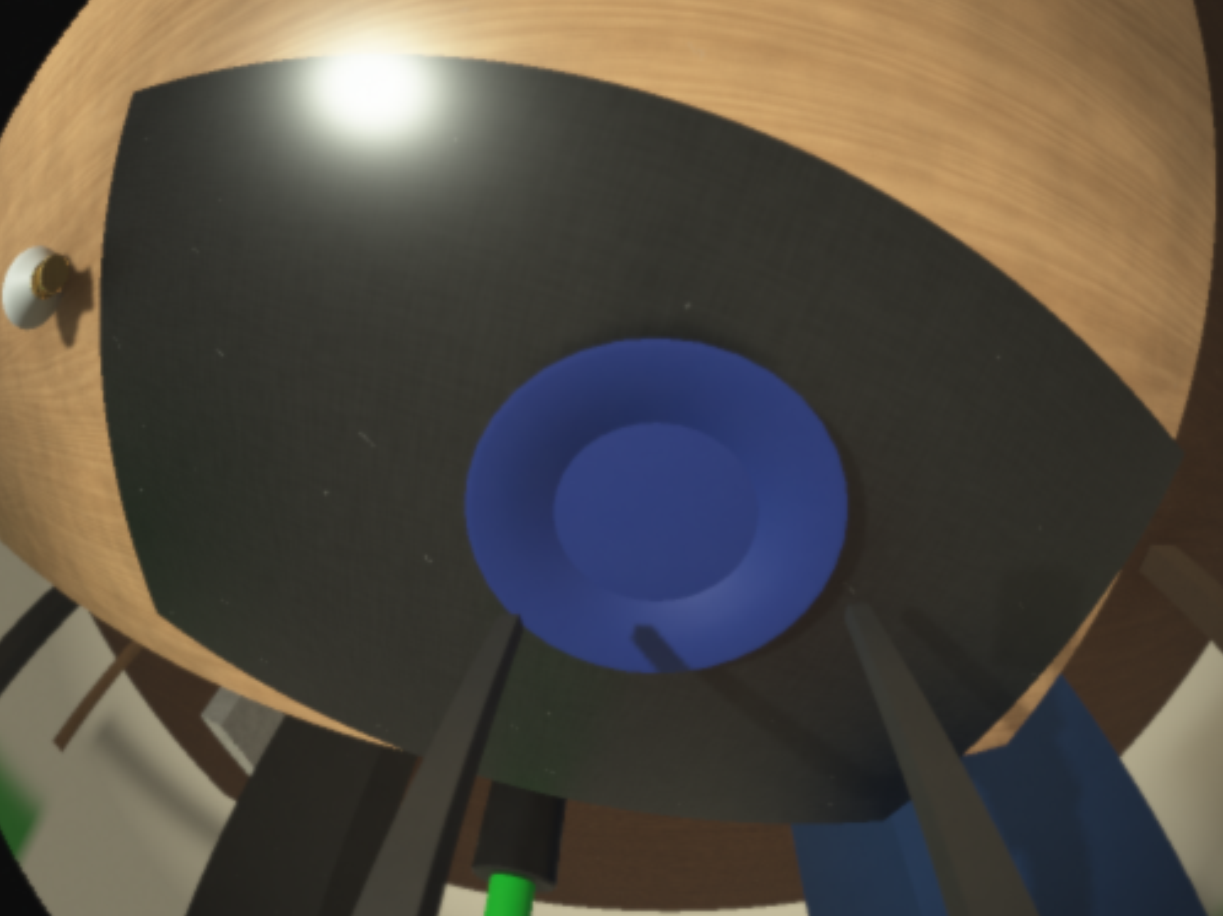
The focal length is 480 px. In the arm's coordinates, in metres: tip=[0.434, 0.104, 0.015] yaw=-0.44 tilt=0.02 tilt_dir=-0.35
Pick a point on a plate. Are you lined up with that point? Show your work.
Plate: at (656, 504)
Spot straight below the gripper: (678, 535)
Error right in the image ≈ -0.008 m
Error up in the image ≈ 0.014 m
Image right, in the arm's axes = (cos(yaw), sin(yaw)) = (cos(-0.44), sin(-0.44)) = (0.905, -0.426)
Image up, in the arm's axes = (-sin(yaw), cos(yaw)) = (0.426, 0.905)
Move = error right * image right + error up * image up = -0.008 * (0.905, -0.426) + 0.014 * (0.426, 0.905) = (-0.001, 0.016) m
New position = tip + move = (0.434, 0.104) + (-0.001, 0.016) = (0.433, 0.120) m
Length of the move = sqrt((-0.001)^2 + 0.016^2) = 0.016 m
Lined up (within 0.02 m)? 0.016 < 0.02, so yes
